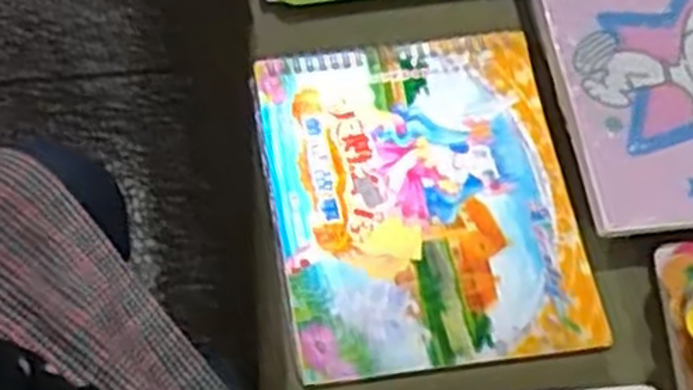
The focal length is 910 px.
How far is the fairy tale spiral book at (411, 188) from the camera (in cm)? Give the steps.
Edges: (404, 44), (447, 369)
True size ≈ 20.6 cm
Size in the image = √((447 − 404)² + (369 − 44)²) = 328 px
Distance from the camera = focal length × true size / size in the image = 910 × 20.6 / 328 = 57.2 cm
